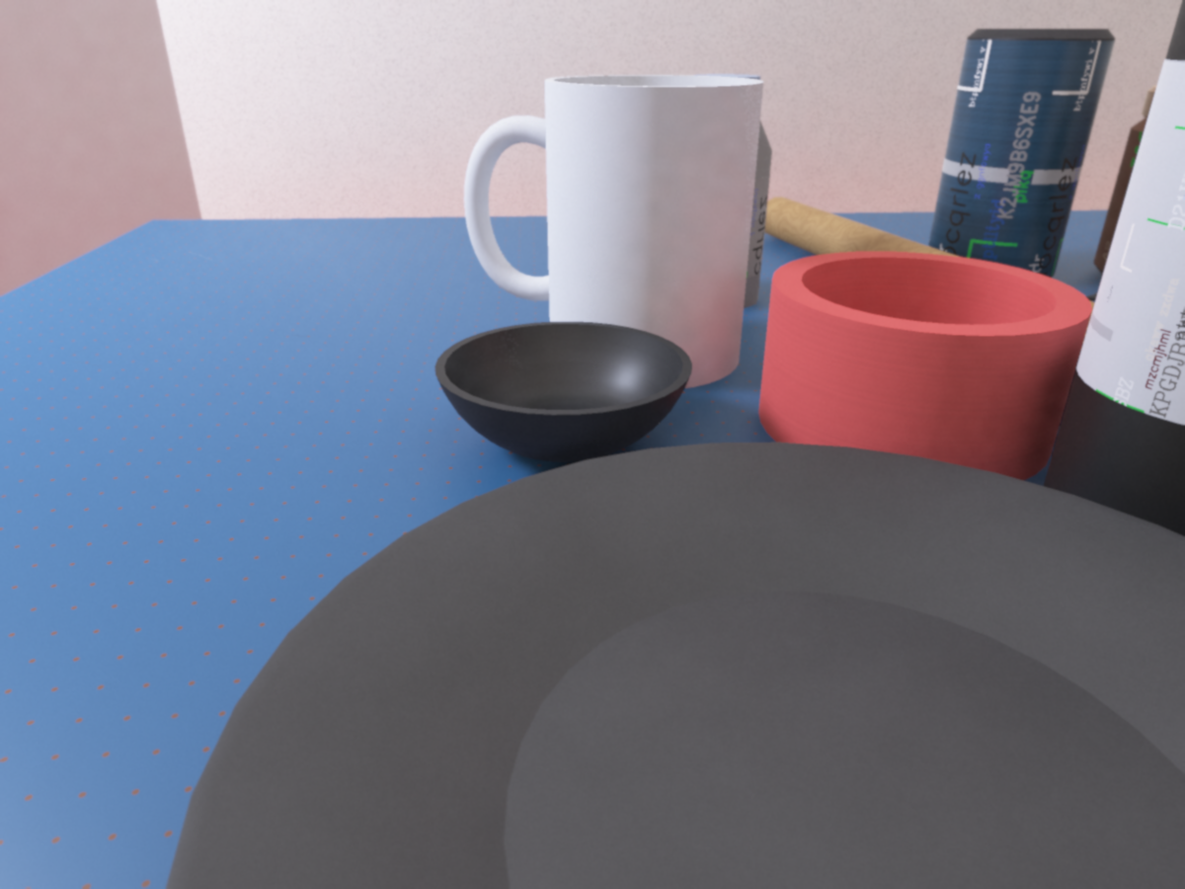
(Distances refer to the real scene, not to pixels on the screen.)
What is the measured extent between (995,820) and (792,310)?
153 mm

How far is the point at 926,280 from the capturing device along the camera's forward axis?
0.296 meters

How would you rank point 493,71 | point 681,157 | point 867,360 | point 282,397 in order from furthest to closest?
point 493,71, point 282,397, point 681,157, point 867,360

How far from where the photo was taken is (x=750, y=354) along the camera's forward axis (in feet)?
1.128

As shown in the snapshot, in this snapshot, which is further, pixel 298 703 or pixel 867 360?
pixel 867 360

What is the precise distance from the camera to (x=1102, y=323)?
205 mm

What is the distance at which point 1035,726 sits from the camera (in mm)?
154

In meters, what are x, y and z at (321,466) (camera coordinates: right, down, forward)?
(-0.084, 0.007, 0.254)

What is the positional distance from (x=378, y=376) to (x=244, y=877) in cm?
22.8

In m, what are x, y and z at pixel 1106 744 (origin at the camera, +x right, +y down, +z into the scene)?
(0.094, 0.055, 0.151)

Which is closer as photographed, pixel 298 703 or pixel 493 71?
pixel 298 703

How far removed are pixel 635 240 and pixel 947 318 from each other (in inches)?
4.61

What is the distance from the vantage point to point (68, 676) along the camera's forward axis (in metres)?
0.171

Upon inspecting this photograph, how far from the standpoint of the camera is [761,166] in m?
0.373

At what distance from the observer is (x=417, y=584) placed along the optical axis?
0.172 metres

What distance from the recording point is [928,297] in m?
0.298

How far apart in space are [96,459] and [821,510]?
219 mm
